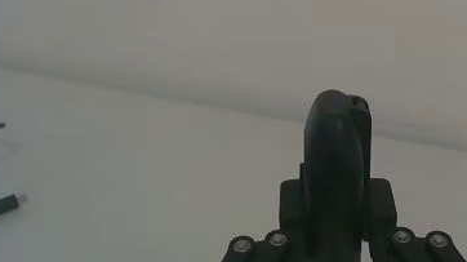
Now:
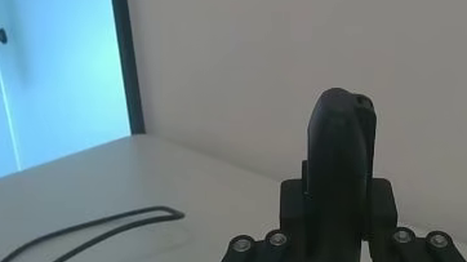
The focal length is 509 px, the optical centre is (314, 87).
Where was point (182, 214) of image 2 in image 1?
[0, 125]
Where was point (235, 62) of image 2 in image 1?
out of view
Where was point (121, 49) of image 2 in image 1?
out of view
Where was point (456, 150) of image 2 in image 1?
[270, 38]
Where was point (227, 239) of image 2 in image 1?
[56, 144]
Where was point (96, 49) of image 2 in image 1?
out of view
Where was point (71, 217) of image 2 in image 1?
out of view
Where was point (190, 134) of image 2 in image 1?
out of view
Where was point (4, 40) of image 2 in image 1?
out of view
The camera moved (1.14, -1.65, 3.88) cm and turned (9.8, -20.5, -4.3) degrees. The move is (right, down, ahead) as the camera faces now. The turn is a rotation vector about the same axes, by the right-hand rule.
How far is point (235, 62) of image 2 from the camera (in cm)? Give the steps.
Match in image 1: out of view, so can't triangulate
Depth by eye ≈ 66.0 cm
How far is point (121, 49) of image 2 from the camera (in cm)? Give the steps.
Match in image 1: out of view, so can't triangulate
Depth by eye ≈ 81.6 cm
